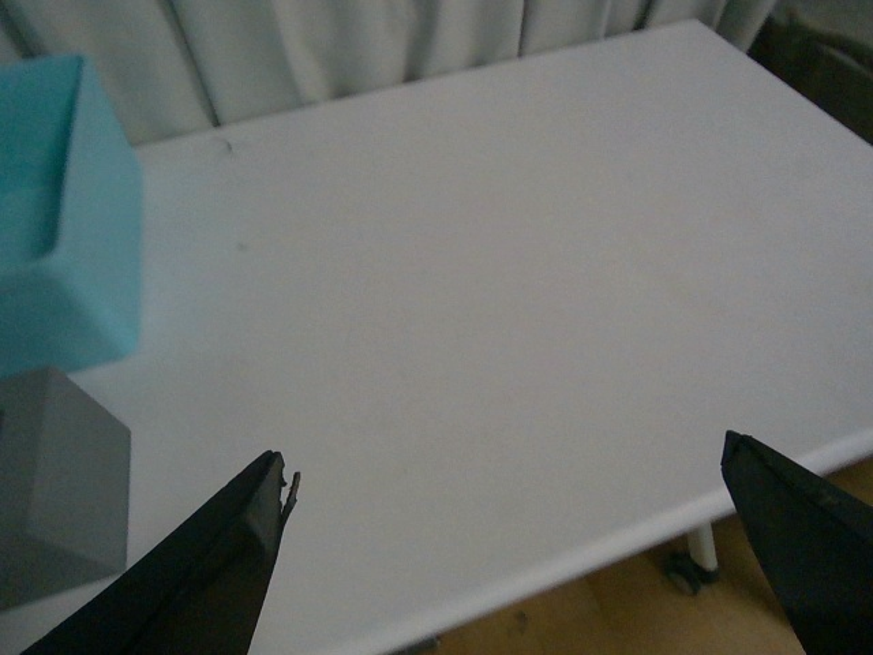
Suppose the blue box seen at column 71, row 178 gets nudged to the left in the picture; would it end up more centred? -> No
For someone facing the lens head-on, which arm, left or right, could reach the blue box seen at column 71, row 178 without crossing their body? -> Right
